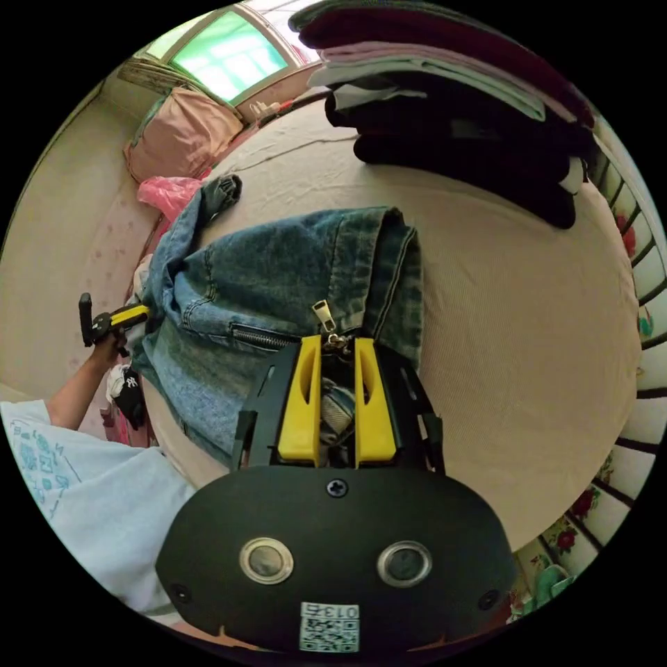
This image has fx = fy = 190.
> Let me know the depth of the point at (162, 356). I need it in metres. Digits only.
0.266
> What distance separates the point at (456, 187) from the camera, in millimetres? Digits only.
169
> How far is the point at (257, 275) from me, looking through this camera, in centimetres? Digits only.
20.6
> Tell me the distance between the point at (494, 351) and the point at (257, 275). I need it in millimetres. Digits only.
254
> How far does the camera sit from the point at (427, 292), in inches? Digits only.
6.7
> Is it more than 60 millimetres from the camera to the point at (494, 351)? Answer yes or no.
yes
